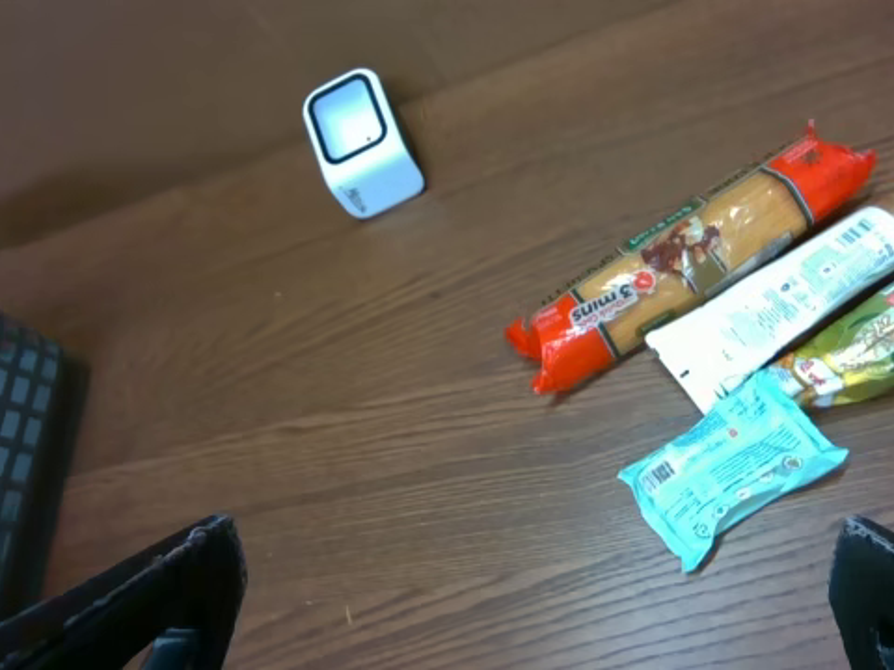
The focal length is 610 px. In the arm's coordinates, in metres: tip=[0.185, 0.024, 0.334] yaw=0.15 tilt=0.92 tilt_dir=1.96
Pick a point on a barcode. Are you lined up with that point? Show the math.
Barcode: pixel (658, 475)
Where the gripper would land, going straight down: (693, 607)
Gap right in the image ≈ -0.014 m
Gap up in the image ≈ 0.082 m
Image right, in the arm's axes = (cos(yaw), sin(yaw)) = (cos(0.15), sin(0.15)) = (0.989, 0.149)
Image up, in the arm's axes = (-sin(yaw), cos(yaw)) = (-0.149, 0.989)
Move = gap right × image right + gap up × image up = -0.014 × (0.989, 0.149) + 0.082 × (-0.149, 0.989) = (-0.026, 0.079) m
Goal = tip + move = (0.185, 0.024) + (-0.026, 0.079) = (0.159, 0.103) m
Length of the move = √((-0.026)² + 0.079²) = 0.083 m
Lined up (within 0.02 m)? 0.083 ≥ 0.02, so no
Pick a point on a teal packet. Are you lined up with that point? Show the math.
Teal packet: pixel (753, 453)
Where the gripper would land, going straight down: (693, 607)
Gap right in the image ≈ 0.049 m
Gap up in the image ≈ 0.092 m
Image right, in the arm's axes = (cos(yaw), sin(yaw)) = (cos(0.15), sin(0.15)) = (0.989, 0.149)
Image up, in the arm's axes = (-sin(yaw), cos(yaw)) = (-0.149, 0.989)
Move = gap right × image right + gap up × image up = 0.049 × (0.989, 0.149) + 0.092 × (-0.149, 0.989) = (0.035, 0.098) m
Goal = tip + move = (0.185, 0.024) + (0.035, 0.098) = (0.220, 0.122) m
Length of the move = √(0.035² + 0.098²) = 0.104 m
Lined up (within 0.02 m)? 0.104 ≥ 0.02, so no
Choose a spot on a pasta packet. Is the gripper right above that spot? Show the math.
Pasta packet: pixel (671, 268)
Where the gripper would land, going straight down: (693, 607)
Gap right in the image ≈ 0.010 m, ignoring height (the point only appears left of the landing spot because of the viewpoint)
Gap up in the image ≈ 0.239 m
Image right, in the arm's axes = (cos(yaw), sin(yaw)) = (cos(0.15), sin(0.15)) = (0.989, 0.149)
Image up, in the arm's axes = (-sin(yaw), cos(yaw)) = (-0.149, 0.989)
Move = gap right × image right + gap up × image up = 0.010 × (0.989, 0.149) + 0.239 × (-0.149, 0.989) = (-0.026, 0.238) m
Goal = tip + move = (0.185, 0.024) + (-0.026, 0.238) = (0.159, 0.262) m
Length of the move = √((-0.026)² + 0.238²) = 0.239 m
Lined up (within 0.02 m)? 0.239 ≥ 0.02, so no
